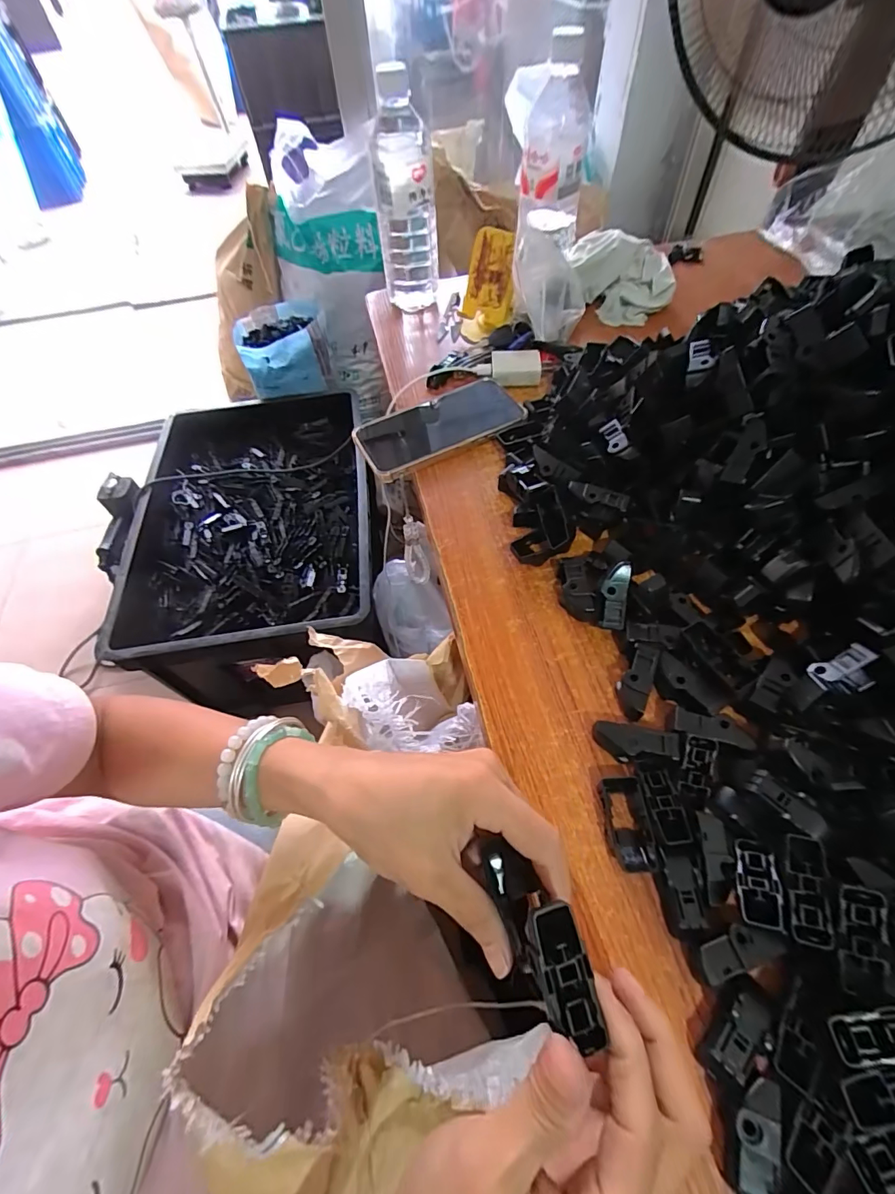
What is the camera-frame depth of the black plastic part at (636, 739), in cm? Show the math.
Edges: (592, 737), (680, 746)
Real size parallel to the image plane ≈ 5.6 cm
Size in the image = √((680 − 592)² + (746 − 737)²) = 88 px
Focal length ≈ 460 px
Distance from the camera = focal length × real size / size in the image = 460 × 5.6 / 88 = 29.3 cm
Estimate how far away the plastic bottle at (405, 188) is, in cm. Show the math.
Edges: (392, 62), (416, 312)
Real size parallel to the image plane ≈ 28.9 cm
Size in the image = √((416 − 392)² + (312 − 62)²) = 251 px
Distance from the camera = focal length × real size / size in the image = 460 × 28.9 / 251 = 53.0 cm
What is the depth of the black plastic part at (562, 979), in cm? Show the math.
Edges: (539, 905), (590, 1056)
Real size parallel to the image plane ≈ 5.8 cm
Size in the image = √((590 − 539)² + (1056 − 905)²) = 159 px
Distance from the camera = focal length × real size / size in the image = 460 × 5.8 / 159 = 16.8 cm
